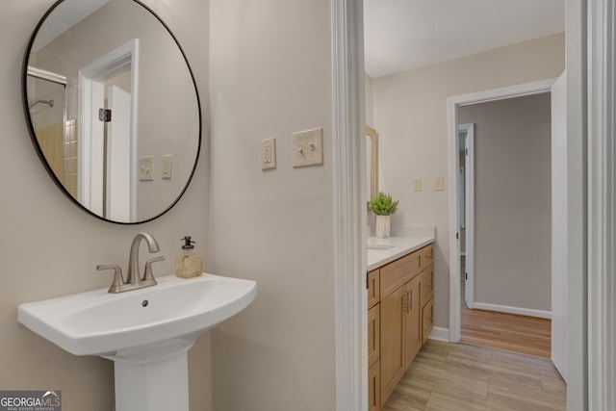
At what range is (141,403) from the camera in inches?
36.1

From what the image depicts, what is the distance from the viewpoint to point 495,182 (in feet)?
10.9

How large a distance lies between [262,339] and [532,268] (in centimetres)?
311

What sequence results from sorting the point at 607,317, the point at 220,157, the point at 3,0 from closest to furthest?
the point at 607,317, the point at 3,0, the point at 220,157

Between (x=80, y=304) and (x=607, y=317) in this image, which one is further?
(x=80, y=304)

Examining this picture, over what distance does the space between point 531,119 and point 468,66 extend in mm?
1104

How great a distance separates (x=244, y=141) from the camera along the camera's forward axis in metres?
1.32

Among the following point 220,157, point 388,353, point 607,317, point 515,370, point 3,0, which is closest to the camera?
point 607,317

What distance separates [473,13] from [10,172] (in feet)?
8.59

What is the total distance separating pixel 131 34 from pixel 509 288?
3834 mm

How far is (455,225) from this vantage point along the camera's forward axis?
8.54 feet

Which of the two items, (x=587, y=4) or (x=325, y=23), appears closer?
(x=587, y=4)

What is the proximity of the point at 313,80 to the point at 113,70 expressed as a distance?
760 mm

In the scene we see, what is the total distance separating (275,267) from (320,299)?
232mm

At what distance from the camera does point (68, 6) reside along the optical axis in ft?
3.39

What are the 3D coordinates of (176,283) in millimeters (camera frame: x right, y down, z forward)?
(-505, 300, 1155)

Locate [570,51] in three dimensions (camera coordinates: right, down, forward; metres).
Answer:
(0.70, -0.41, 0.80)

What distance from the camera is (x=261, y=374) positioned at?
1.26 meters

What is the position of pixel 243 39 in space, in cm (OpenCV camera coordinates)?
(-29, -74, 133)

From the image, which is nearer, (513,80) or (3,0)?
(3,0)

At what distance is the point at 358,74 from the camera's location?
1087mm

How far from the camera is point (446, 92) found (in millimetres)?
2697

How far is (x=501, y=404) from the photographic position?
1.77 metres
